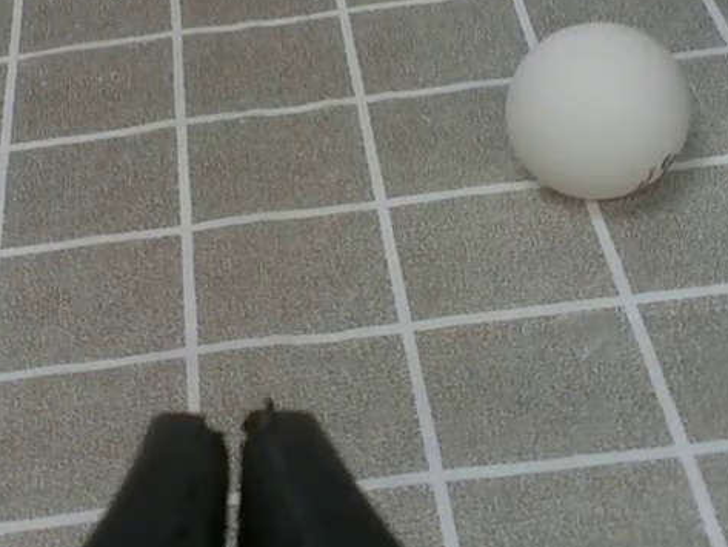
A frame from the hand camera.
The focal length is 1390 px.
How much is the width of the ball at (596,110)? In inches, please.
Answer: 1.6
